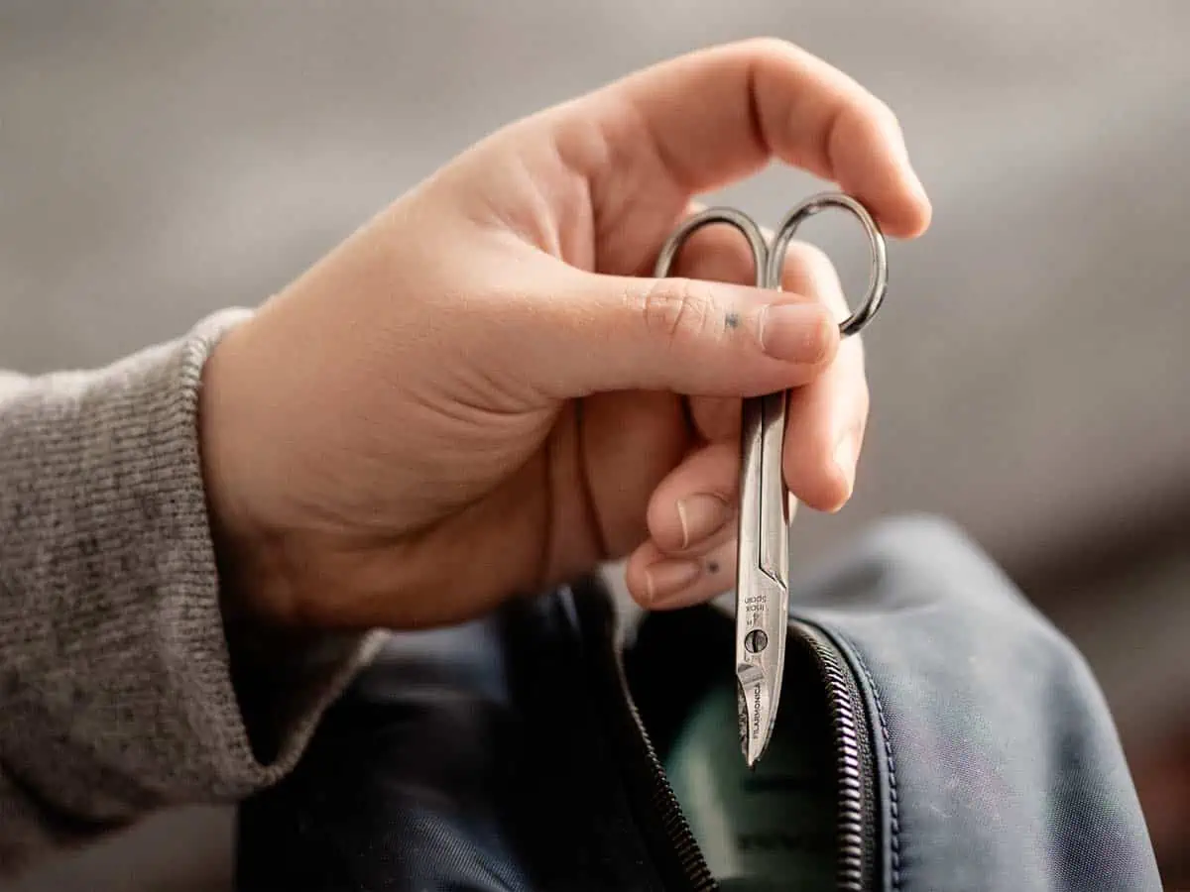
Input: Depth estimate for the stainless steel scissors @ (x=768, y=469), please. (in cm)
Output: 33.3 cm.
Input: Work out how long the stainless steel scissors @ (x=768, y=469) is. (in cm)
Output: 10.3 cm.
